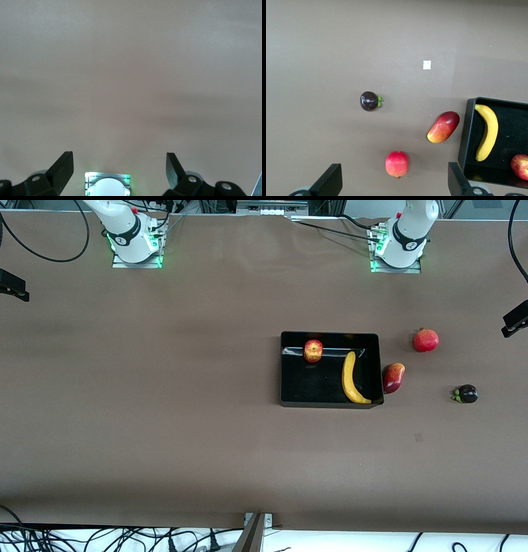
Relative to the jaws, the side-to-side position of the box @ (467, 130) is 18.9 centimetres right.
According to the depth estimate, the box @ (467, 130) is 53.6 centimetres from the camera.
